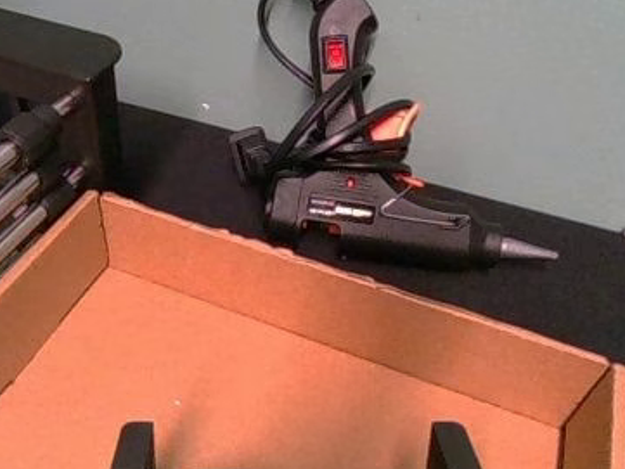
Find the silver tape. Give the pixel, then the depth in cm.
No silver tape visible.

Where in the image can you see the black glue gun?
(x=378, y=222)

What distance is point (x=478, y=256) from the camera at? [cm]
29.6

